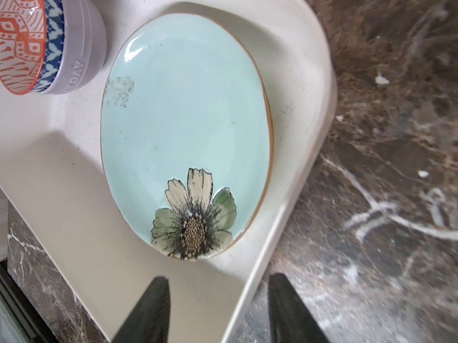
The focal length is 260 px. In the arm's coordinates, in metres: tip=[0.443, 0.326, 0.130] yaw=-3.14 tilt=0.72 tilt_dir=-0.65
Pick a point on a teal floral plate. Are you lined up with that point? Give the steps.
Teal floral plate: at (186, 130)
Where the gripper would land, going straight down: (304, 208)
Error right in the picture ≈ -0.108 m
Error up in the picture ≈ 0.053 m
Picture right, in the arm's axes = (cos(yaw), sin(yaw)) = (cos(-3.14), sin(-3.14)) = (-1.000, -0.002)
Picture up, in the arm's axes = (-sin(yaw), cos(yaw)) = (0.002, -1.000)
Move = error right · picture right + error up · picture up = -0.108 · (-1.000, -0.002) + 0.053 · (0.002, -1.000) = (0.108, -0.053) m
Target = tip + move = (0.443, 0.326) + (0.108, -0.053) = (0.551, 0.273) m
Distance to move = √(0.108² + (-0.053)²) = 0.120 m
Lined up (within 0.02 m)? 0.120 ≥ 0.02, so no
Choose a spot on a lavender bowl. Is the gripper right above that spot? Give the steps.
Lavender bowl: at (84, 35)
Where the gripper would land, going straight down: (304, 208)
Error right in the picture ≈ -0.189 m
Error up in the picture ≈ 0.136 m
Picture right, in the arm's axes = (cos(yaw), sin(yaw)) = (cos(-3.14), sin(-3.14)) = (-1.000, -0.002)
Picture up, in the arm's axes = (-sin(yaw), cos(yaw)) = (0.002, -1.000)
Move = error right · picture right + error up · picture up = -0.189 · (-1.000, -0.002) + 0.136 · (0.002, -1.000) = (0.189, -0.136) m
Target = tip + move = (0.443, 0.326) + (0.189, -0.136) = (0.632, 0.190) m
Distance to move = √(0.189² + (-0.136)²) = 0.233 m
Lined up (within 0.02 m)? 0.233 ≥ 0.02, so no
